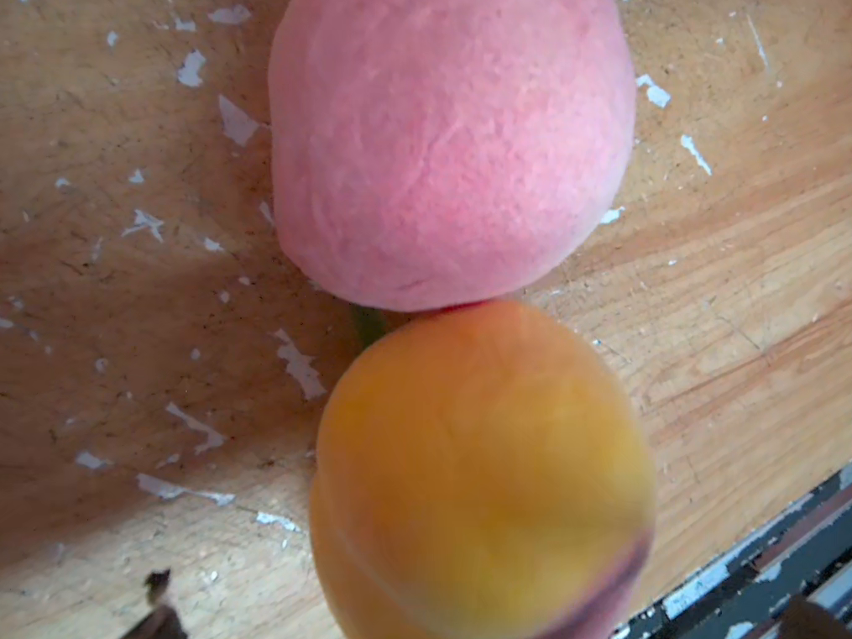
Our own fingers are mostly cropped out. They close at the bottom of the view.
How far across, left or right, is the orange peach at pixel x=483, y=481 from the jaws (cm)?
0.4 to the right

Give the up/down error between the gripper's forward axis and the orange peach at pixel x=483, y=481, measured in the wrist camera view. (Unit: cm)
2.1 up

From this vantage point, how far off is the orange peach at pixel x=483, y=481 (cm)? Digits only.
9.7

